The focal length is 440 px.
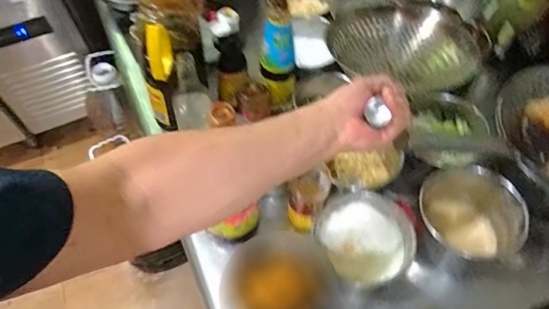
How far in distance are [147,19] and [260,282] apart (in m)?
0.443

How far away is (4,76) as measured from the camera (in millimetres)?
1388

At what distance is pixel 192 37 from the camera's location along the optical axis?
0.748 m

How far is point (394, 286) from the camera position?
691mm

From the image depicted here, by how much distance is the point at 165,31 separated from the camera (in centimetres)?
71.2

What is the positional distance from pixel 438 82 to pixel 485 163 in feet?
0.622

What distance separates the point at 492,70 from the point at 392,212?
0.432 m

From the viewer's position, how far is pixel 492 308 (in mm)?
685

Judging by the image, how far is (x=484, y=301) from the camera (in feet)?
2.249

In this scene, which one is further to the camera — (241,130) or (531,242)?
(531,242)

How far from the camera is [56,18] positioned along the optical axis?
4.140 feet

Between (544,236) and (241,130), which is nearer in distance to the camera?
(241,130)

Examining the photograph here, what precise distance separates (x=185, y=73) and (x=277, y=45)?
16.4cm

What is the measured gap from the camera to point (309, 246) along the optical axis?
2.266 feet

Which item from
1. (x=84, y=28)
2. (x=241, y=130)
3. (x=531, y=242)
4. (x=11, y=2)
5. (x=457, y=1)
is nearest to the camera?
(x=241, y=130)

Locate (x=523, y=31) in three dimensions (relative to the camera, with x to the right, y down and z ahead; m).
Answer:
(0.491, -0.243, 0.865)

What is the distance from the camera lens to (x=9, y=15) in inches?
47.51

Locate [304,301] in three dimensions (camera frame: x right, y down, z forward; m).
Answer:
(0.045, 0.225, 0.670)

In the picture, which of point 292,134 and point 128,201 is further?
point 292,134

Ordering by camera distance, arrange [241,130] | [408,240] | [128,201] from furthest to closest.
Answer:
[408,240], [241,130], [128,201]

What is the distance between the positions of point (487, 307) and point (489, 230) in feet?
0.418

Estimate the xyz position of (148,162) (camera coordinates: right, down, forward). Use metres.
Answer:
(-0.111, 0.007, 0.386)

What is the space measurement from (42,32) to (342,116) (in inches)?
45.24
